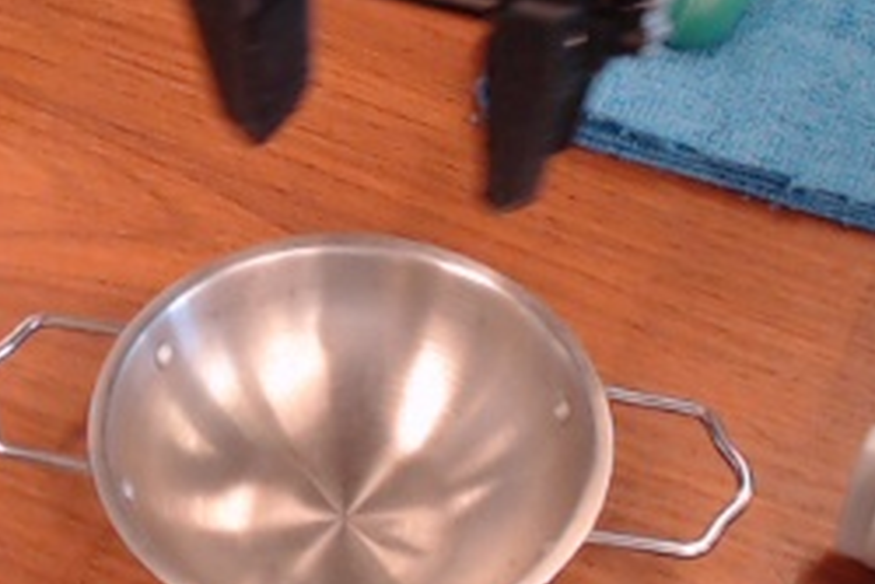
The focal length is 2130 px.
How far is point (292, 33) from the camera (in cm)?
42.7
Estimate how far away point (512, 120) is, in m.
0.385
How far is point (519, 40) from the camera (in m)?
0.374
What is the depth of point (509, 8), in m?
0.372
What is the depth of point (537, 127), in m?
0.383
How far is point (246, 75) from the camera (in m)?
0.414
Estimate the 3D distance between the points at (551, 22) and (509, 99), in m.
0.020
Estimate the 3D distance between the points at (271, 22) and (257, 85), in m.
0.013
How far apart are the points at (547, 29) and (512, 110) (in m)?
0.020
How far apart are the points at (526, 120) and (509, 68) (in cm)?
1.1
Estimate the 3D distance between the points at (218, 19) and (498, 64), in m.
0.059
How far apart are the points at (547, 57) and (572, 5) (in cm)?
1.1
